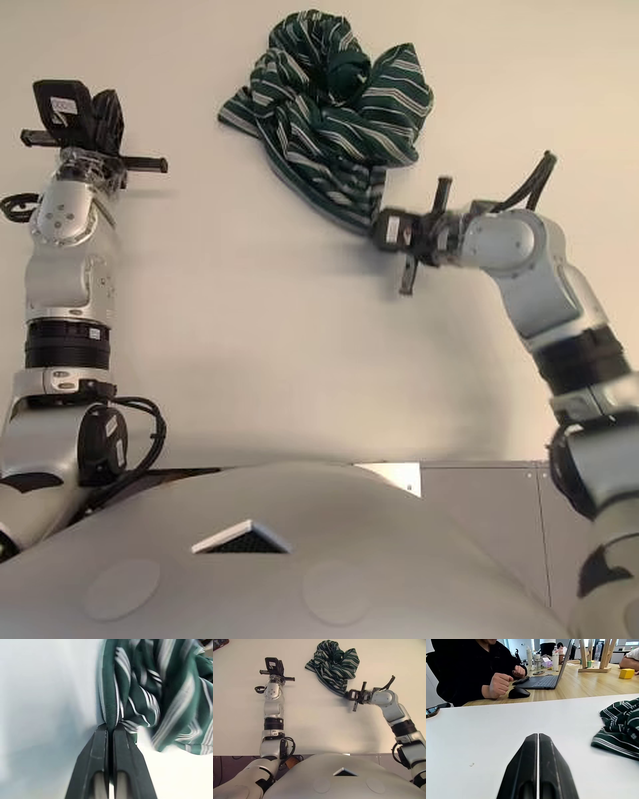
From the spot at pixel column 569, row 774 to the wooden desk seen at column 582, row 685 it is 0.503 metres.
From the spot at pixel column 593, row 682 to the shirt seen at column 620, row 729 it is 0.396 metres.
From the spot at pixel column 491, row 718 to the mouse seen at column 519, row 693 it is 0.185 metres.
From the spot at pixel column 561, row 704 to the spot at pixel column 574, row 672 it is 0.528 metres.
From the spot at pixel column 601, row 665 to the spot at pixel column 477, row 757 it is 0.822 metres.
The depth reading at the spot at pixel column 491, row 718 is 0.290 metres.
